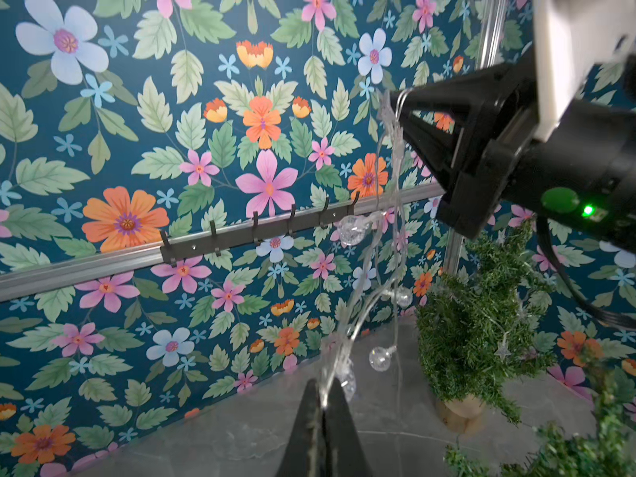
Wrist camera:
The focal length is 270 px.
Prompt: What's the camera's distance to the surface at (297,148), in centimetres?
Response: It's roughly 55.1 centimeters from the lens.

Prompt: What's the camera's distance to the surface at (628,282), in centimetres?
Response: About 54.6 centimeters from the camera.

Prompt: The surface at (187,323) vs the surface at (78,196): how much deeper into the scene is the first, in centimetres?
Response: Around 14.8 centimeters, I think.

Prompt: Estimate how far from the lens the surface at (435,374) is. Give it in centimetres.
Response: About 47.4 centimeters.

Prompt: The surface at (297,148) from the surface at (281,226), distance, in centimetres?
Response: Somewhere around 15.5 centimeters.

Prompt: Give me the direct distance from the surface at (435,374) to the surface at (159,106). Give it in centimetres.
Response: 63.2 centimeters or so.

